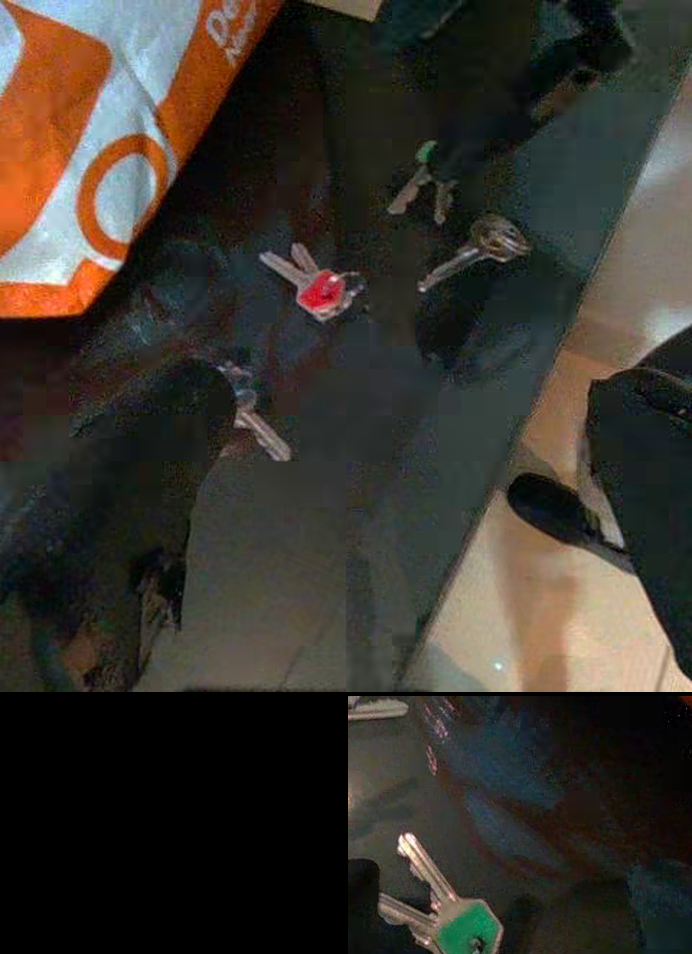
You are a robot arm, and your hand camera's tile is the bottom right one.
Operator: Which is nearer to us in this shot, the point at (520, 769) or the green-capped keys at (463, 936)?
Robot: The green-capped keys at (463, 936).
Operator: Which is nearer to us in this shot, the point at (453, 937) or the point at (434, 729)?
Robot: The point at (453, 937).
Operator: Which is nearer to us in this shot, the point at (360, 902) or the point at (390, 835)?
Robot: The point at (360, 902).
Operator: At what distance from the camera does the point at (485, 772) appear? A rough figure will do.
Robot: 148 mm.
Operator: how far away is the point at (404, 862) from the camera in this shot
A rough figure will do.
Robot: 129 mm.
